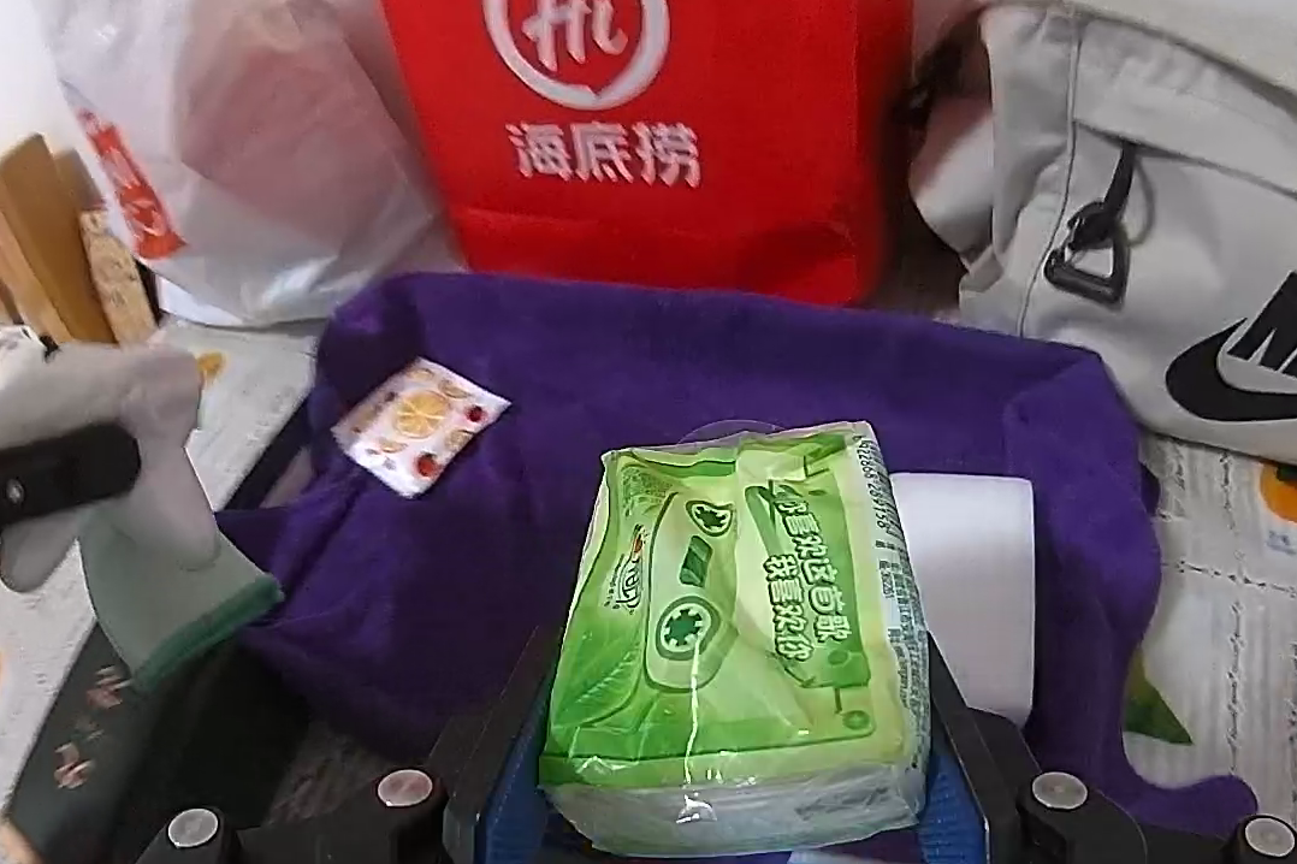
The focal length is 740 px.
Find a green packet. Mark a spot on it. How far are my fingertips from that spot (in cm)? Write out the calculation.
Where the fingertips would meet: pixel (739, 661), depth ≈ 12.9 cm
Green packet: pixel (740, 694), depth ≈ 9.5 cm
Ahead = object depth - fingertip depth = 9.5 - 12.9 = -3.4 cm
Right of the fingertips ≈ 0.0 cm
Down from the fingertips ≈ -0.5 cm
Total distance = sqrt(ahead^2 + right^2 + down^2) = sqrt((-3.4)^2 + 0.0^2 + (-0.5)^2) = 3.4 cm
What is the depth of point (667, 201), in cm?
30.9
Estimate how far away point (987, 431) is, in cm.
28.4
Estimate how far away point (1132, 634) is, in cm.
20.7
